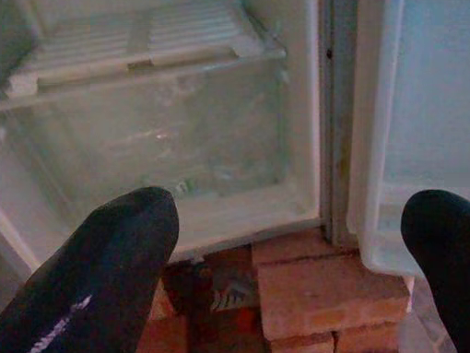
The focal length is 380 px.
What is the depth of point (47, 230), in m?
0.52
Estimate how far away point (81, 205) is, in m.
0.58
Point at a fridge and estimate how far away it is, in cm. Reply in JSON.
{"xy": [292, 99], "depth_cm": 50.6}
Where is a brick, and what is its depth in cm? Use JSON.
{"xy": [309, 297], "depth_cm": 51.8}
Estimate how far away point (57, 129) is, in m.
0.51
